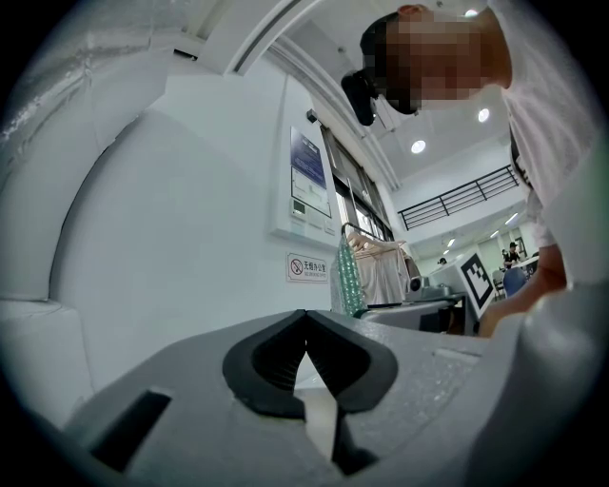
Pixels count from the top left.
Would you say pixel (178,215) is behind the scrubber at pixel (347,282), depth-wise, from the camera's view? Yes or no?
yes
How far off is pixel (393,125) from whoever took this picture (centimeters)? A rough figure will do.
336cm or so.
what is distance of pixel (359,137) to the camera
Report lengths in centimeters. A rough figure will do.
It's about 344cm away.
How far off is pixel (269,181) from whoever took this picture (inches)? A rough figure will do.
24in, roughly.
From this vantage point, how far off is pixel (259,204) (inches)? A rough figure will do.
21in or so.
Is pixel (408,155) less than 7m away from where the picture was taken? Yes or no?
yes
